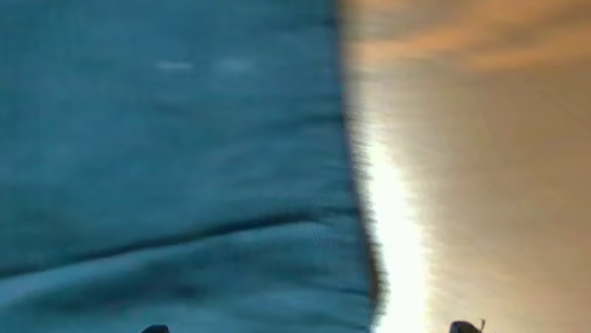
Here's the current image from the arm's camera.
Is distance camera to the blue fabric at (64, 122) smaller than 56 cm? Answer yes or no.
yes
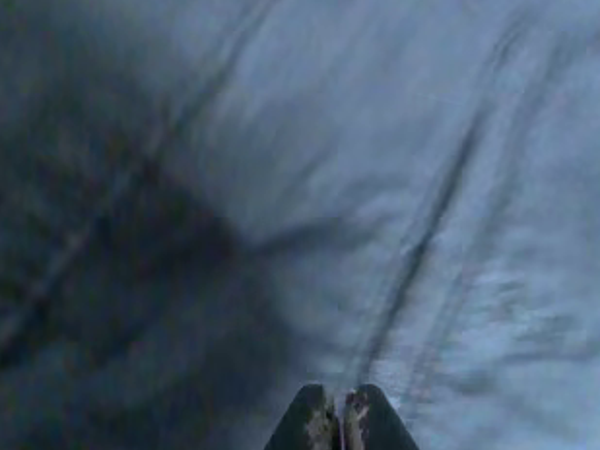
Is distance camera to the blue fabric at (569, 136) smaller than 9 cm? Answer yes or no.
no
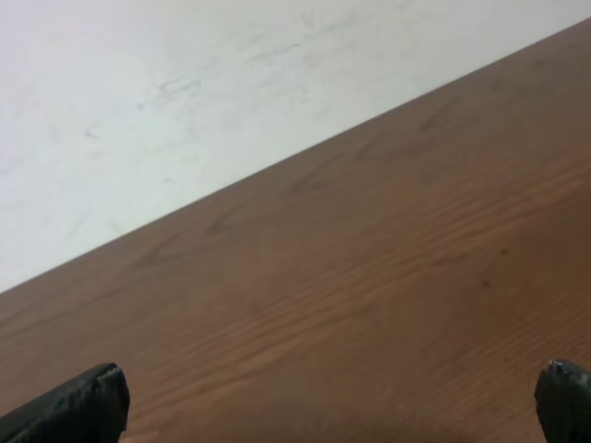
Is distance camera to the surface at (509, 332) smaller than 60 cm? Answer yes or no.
yes
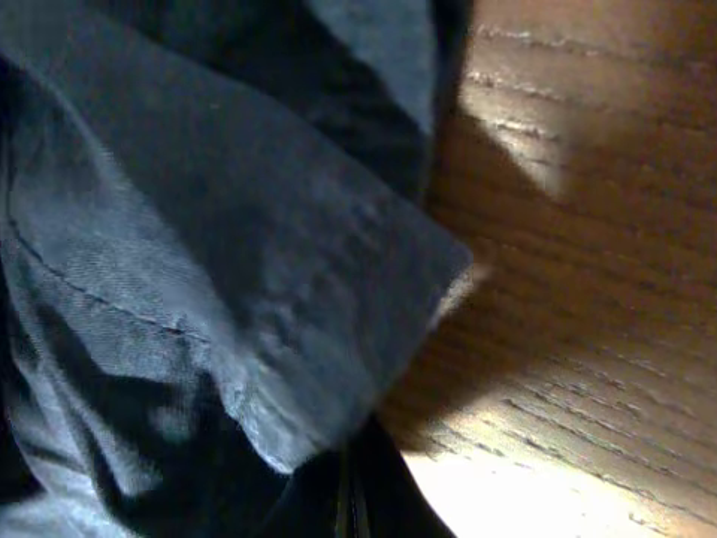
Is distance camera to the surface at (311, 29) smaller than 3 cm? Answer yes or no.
no
